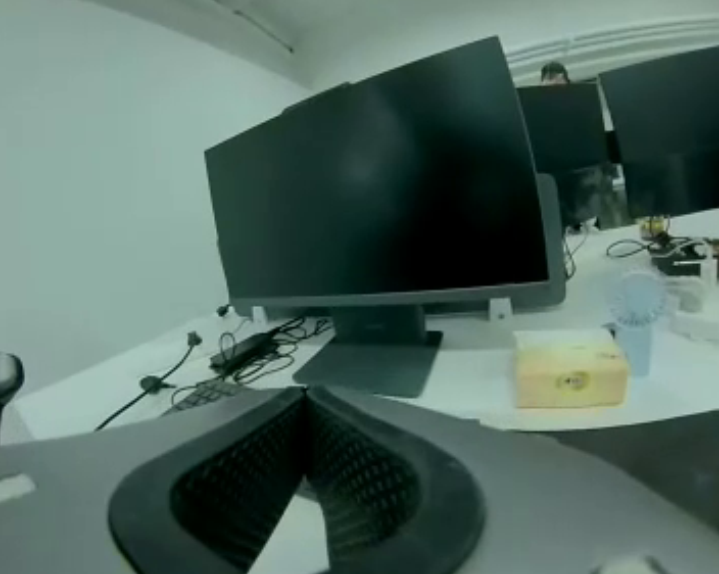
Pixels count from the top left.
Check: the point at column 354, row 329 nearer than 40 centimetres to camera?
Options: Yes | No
No
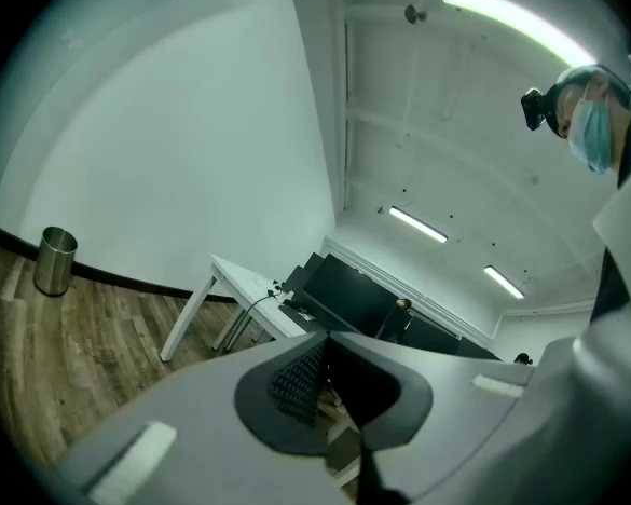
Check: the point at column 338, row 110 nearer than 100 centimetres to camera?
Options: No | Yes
No
